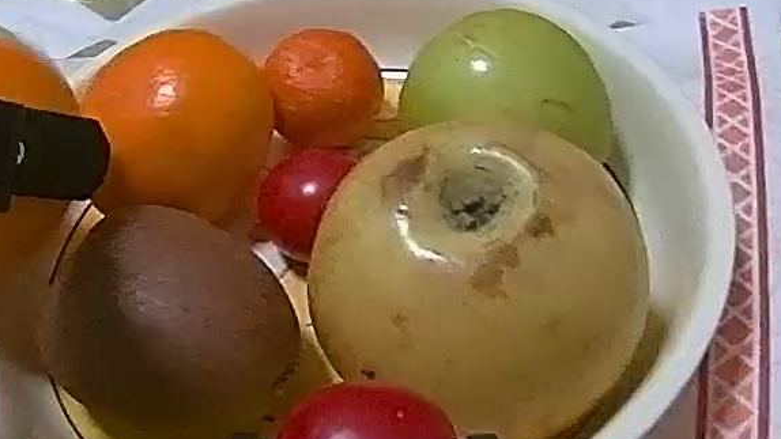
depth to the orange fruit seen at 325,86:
288 mm
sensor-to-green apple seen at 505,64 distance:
251 mm
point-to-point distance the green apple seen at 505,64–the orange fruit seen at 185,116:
84 mm
